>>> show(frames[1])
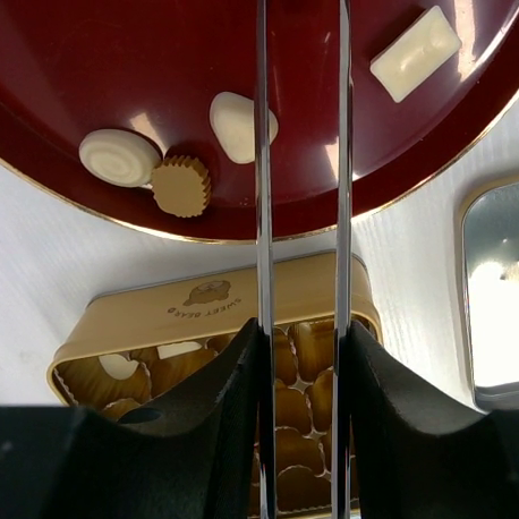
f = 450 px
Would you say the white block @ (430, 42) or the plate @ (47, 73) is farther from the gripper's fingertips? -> plate
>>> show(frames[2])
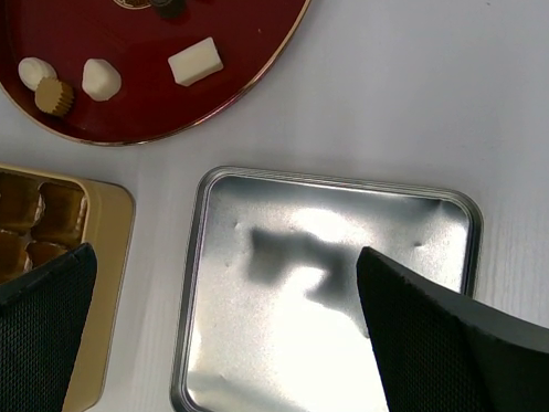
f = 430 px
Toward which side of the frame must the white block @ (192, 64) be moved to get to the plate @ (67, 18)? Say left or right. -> left
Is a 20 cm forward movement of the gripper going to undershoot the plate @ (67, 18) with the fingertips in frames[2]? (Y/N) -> Y
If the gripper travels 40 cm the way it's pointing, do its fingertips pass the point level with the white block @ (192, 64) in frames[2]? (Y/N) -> Y
